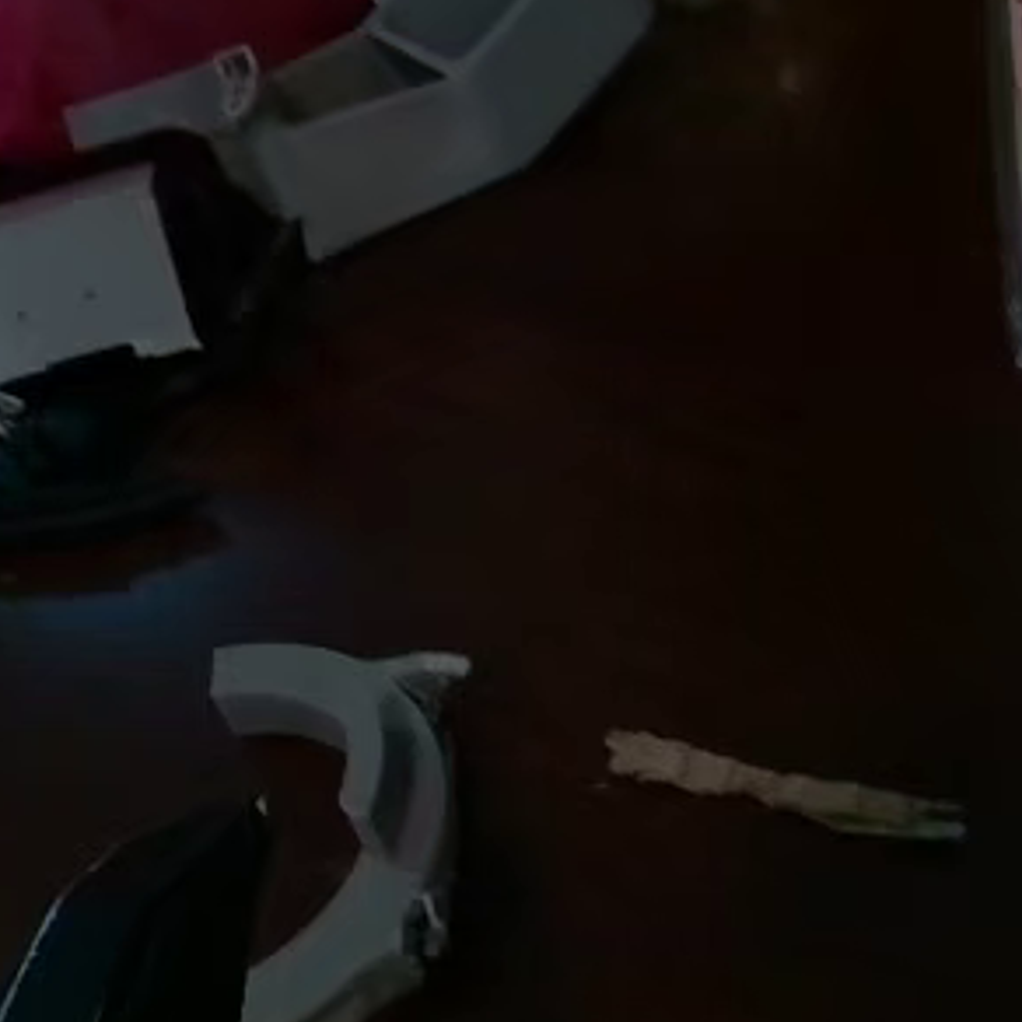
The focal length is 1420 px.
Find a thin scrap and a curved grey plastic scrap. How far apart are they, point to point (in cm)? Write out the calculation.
Thin scrap: at (852, 806), depth ≈ 18.5 cm
Curved grey plastic scrap: at (355, 960), depth ≈ 17.3 cm
Gap across the image ≈ 6.5 cm
Depth gap = 18.5 - 17.3 = 1.2 cm
Total distance = √(gap across the image² + depth gap²) = √(6.5² + 1.2²) = 6.6 cm
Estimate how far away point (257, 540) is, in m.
0.246
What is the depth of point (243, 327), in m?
0.283
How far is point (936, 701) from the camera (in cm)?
19.5
